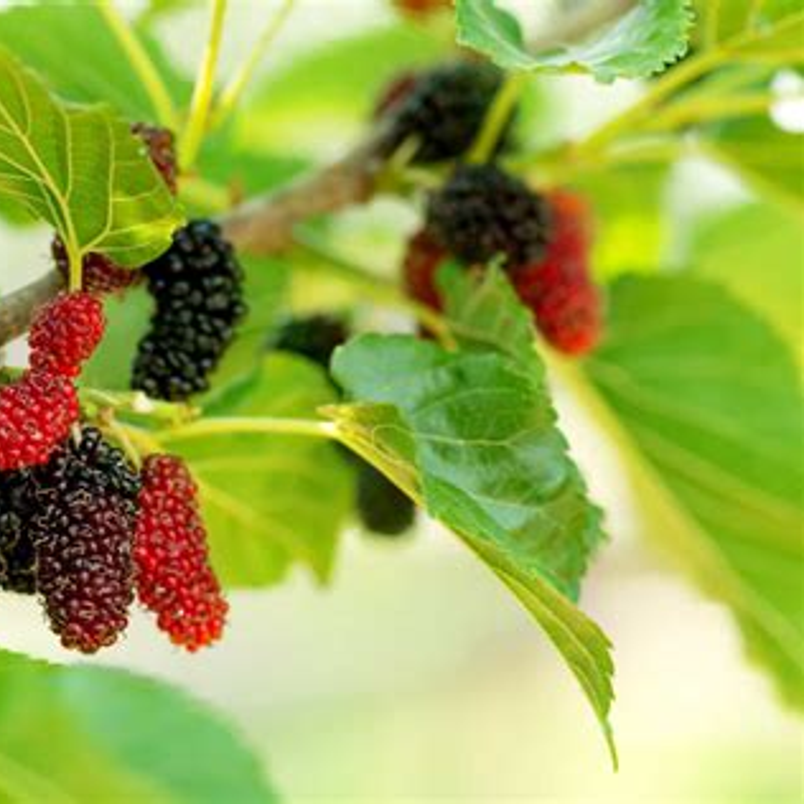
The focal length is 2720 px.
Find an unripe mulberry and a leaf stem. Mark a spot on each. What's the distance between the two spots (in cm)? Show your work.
Unripe mulberry: at (85, 540), depth ≈ 29.5 cm
Leaf stem: at (250, 428), depth ≈ 32.9 cm
Offset across the image ≈ 2.2 cm
Depth offset = 32.9 - 29.5 = 3.4 cm
Distance = √(offset across the image² + depth offset²) = √(2.2² + 3.4²) = 4.0 cm
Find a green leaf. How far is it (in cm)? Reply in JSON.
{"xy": [39, 153], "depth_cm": 30.3}
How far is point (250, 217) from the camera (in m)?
0.380
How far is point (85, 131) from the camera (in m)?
0.298
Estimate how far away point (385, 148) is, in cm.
40.0
